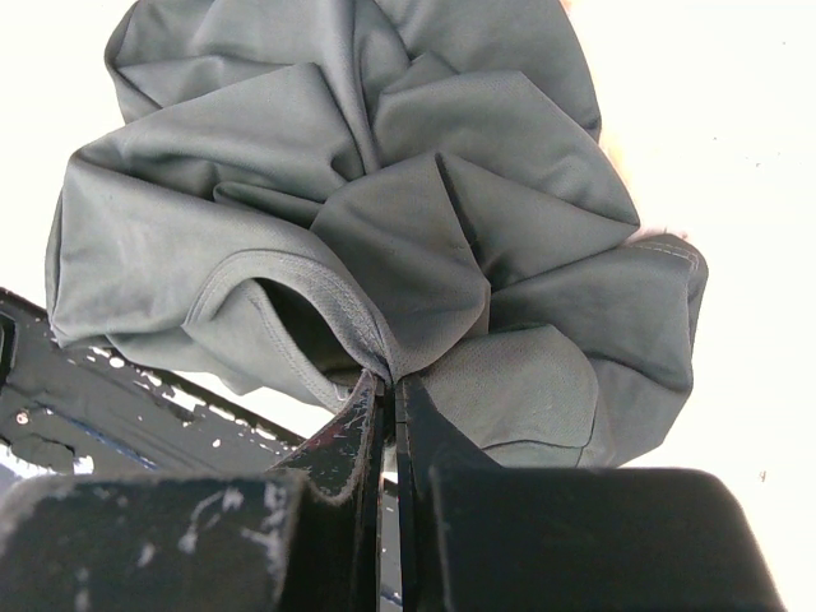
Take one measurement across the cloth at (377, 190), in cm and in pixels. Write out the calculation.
Physical span: about 26.8 cm
Edges: (126, 123), (705, 279)
Span in the image = sqrt((705 - 126)^2 + (279 - 123)^2) = 600 px
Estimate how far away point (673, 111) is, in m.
0.22
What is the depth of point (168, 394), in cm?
33.5
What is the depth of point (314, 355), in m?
0.19
